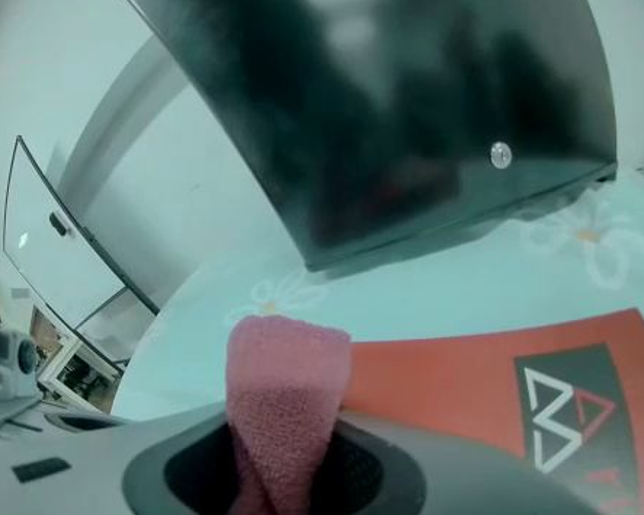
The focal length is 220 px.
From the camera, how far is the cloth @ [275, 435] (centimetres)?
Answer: 5.7 cm
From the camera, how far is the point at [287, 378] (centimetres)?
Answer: 6.4 cm
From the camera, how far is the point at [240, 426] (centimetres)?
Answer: 5.6 cm
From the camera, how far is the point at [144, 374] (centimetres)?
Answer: 24.8 cm
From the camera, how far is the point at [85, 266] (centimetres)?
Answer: 64.6 cm
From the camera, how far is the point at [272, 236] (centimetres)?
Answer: 49.4 cm
